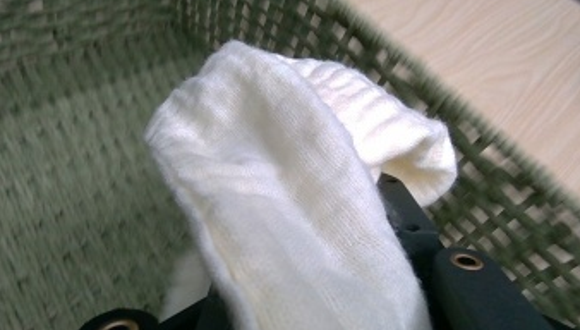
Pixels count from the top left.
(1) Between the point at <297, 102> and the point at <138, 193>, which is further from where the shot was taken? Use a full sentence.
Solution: Given the point at <138, 193> and the point at <297, 102>, the farther one from the lens is the point at <138, 193>.
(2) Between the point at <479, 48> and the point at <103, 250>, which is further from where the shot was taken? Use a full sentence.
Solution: Given the point at <103, 250> and the point at <479, 48>, the farther one from the lens is the point at <479, 48>.
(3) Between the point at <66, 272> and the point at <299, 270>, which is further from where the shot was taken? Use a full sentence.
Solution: Given the point at <299, 270> and the point at <66, 272>, the farther one from the lens is the point at <66, 272>.
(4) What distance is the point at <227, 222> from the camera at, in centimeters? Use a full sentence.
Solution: The image puts the point at <227, 222> at a depth of 7.6 cm.
